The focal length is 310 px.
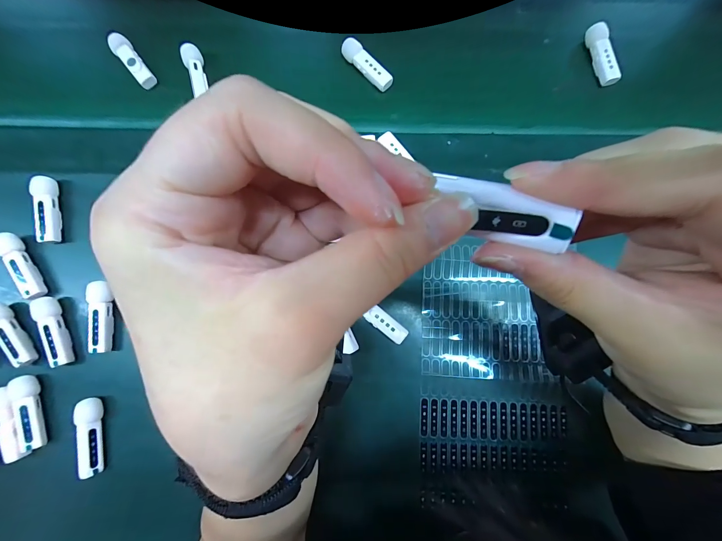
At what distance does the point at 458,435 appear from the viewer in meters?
0.280

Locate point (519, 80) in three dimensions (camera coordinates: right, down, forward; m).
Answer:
(0.185, -0.222, 0.361)

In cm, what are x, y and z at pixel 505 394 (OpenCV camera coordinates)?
(13.3, 11.4, 28.3)

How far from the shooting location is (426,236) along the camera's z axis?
7.4 centimetres

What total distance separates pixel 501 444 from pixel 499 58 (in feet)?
1.409

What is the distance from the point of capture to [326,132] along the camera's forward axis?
60mm

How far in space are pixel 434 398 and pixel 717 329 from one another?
0.232 metres

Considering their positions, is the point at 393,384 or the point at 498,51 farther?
the point at 498,51

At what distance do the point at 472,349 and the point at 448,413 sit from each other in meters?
0.063

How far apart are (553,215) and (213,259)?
0.087 m

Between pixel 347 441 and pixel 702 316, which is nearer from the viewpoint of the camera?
pixel 702 316

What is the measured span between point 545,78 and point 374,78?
19.2 cm

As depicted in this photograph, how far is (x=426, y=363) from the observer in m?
0.286

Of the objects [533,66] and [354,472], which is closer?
[354,472]

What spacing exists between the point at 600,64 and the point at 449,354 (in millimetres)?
341

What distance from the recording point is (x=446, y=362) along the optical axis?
286 mm

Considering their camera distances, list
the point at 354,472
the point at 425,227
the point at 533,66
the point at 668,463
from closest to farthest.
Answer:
the point at 425,227 → the point at 668,463 → the point at 354,472 → the point at 533,66

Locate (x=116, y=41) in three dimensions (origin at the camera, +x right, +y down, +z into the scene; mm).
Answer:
(-253, -237, 319)

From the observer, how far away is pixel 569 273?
0.276 ft

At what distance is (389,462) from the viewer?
0.893 ft

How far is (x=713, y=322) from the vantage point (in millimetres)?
78

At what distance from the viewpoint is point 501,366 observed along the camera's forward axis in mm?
281

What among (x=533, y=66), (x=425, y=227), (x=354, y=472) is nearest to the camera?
(x=425, y=227)
